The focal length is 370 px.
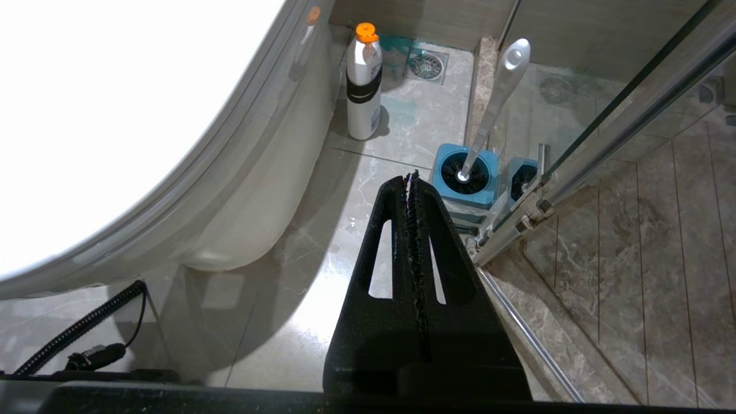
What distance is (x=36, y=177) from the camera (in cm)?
30.1

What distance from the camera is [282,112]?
0.418 meters

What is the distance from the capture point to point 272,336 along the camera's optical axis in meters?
0.640

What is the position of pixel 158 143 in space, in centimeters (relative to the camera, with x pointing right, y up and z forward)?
(-16.9, 5.4, 30.8)

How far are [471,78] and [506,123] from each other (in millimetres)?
151

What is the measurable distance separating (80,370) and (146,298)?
204mm

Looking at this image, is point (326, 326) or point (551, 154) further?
point (326, 326)

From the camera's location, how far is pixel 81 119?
12.60 inches

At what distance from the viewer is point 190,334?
642 millimetres

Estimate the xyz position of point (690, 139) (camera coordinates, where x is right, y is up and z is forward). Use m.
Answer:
(0.705, 0.148, 0.781)

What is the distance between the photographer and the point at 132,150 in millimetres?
307

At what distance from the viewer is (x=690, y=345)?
620 millimetres

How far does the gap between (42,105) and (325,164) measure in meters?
0.477

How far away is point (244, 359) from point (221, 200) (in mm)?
356

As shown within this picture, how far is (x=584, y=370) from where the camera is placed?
1.904 feet

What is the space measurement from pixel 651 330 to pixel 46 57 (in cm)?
90.8

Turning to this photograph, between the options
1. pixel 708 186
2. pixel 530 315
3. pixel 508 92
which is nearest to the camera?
pixel 508 92

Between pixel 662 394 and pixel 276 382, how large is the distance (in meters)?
0.631

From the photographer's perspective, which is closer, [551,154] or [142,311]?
[551,154]

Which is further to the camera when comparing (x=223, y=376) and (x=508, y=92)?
(x=223, y=376)

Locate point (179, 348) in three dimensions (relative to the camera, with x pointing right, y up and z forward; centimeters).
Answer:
(-31.3, -23.9, 63.4)

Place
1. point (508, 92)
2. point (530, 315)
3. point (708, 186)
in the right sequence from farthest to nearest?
point (708, 186) > point (530, 315) > point (508, 92)

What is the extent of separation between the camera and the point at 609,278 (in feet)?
2.163
